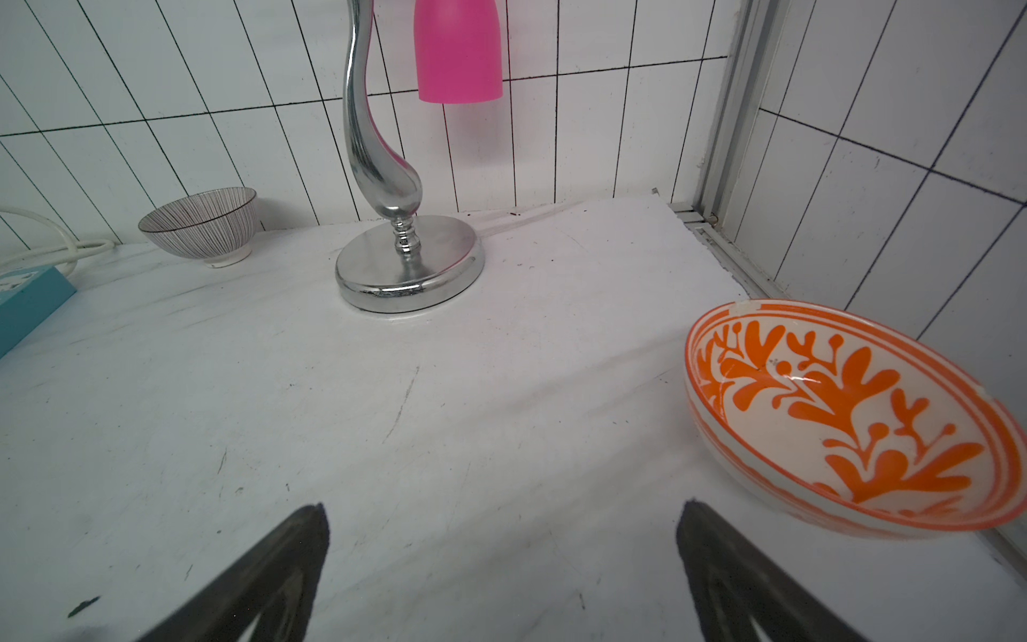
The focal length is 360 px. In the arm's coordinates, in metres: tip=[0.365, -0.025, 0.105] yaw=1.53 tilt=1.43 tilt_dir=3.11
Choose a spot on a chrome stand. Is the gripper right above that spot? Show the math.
Chrome stand: pixel (409, 261)
Spot straight below the gripper: below the image
Error right in the image ≈ -0.093 m
Error up in the image ≈ 0.261 m
Image right, in the arm's axes = (cos(yaw), sin(yaw)) = (cos(1.53), sin(1.53)) = (0.041, 0.999)
Image up, in the arm's axes = (-sin(yaw), cos(yaw)) = (-0.999, 0.041)
Move = error right × image right + error up × image up = -0.093 × (0.041, 0.999) + 0.261 × (-0.999, 0.041) = (-0.265, -0.082) m
Goal = tip + move = (0.365, -0.025) + (-0.265, -0.082) = (0.100, -0.107) m
Length of the move = √((-0.265)² + (-0.082)²) = 0.277 m
Lined up (within 0.02 m)? 0.277 ≥ 0.02, so no
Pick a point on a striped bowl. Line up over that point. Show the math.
Striped bowl: pixel (201, 224)
Spot straight below the gripper: below the image
Error right in the image ≈ -0.302 m
Error up in the image ≈ 0.292 m
Image right, in the arm's axes = (cos(yaw), sin(yaw)) = (cos(1.53), sin(1.53)) = (0.041, 0.999)
Image up, in the arm's axes = (-sin(yaw), cos(yaw)) = (-0.999, 0.041)
Move = error right × image right + error up × image up = -0.302 × (0.041, 0.999) + 0.292 × (-0.999, 0.041) = (-0.304, -0.290) m
Goal = tip + move = (0.365, -0.025) + (-0.304, -0.290) = (0.061, -0.315) m
Length of the move = √((-0.304)² + (-0.290)²) = 0.420 m
Lined up already (within 0.02 m)? 0.420 ≥ 0.02, so no
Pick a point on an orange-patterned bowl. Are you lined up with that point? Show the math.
Orange-patterned bowl: pixel (843, 411)
Spot straight below the gripper: below the image
Error right in the image ≈ 0.179 m
Error up in the image ≈ 0.083 m
Image right, in the arm's axes = (cos(yaw), sin(yaw)) = (cos(1.53), sin(1.53)) = (0.041, 0.999)
Image up, in the arm's axes = (-sin(yaw), cos(yaw)) = (-0.999, 0.041)
Move = error right × image right + error up × image up = 0.179 × (0.041, 0.999) + 0.083 × (-0.999, 0.041) = (-0.076, 0.182) m
Goal = tip + move = (0.365, -0.025) + (-0.076, 0.182) = (0.289, 0.157) m
Length of the move = √((-0.076)² + 0.182²) = 0.197 m
Lined up (within 0.02 m)? 0.197 ≥ 0.02, so no
